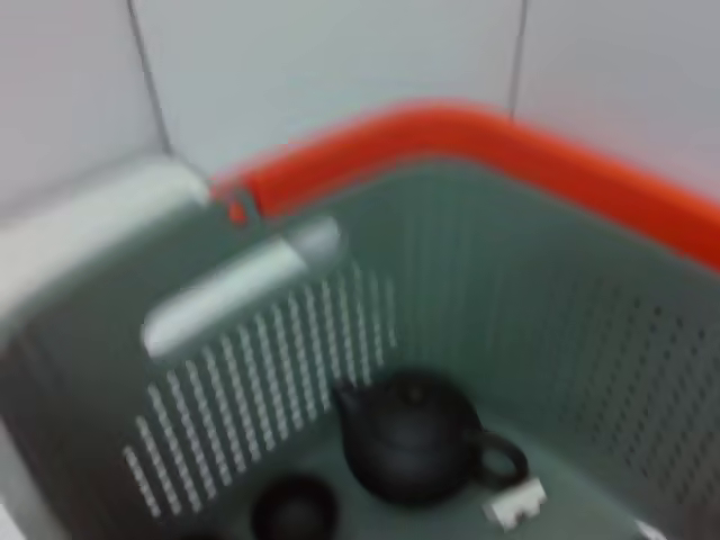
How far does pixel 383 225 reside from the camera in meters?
0.364

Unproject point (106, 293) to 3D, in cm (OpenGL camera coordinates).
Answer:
(-10.2, -0.9, -26.9)

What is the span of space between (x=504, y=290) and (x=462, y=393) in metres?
0.097

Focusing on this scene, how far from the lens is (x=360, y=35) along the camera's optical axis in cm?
41.2

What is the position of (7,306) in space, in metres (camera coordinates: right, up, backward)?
(-0.132, -0.013, -0.252)

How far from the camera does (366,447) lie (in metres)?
0.382

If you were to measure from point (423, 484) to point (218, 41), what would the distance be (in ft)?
1.164

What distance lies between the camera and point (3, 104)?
551 millimetres

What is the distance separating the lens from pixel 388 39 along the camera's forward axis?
1.304 feet

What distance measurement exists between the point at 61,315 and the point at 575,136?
244 millimetres

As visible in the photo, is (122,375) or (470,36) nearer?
(122,375)

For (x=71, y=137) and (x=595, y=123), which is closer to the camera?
(x=595, y=123)

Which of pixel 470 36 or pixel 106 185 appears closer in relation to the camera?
pixel 470 36

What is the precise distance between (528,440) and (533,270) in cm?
12.9

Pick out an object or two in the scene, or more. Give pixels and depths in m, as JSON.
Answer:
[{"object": "black teapot", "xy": [415, 440], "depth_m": 0.375}, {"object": "bin", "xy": [473, 282], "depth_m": 0.385}]

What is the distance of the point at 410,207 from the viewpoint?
363mm

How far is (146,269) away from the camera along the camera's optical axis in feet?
0.918

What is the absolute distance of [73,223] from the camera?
61.2 centimetres
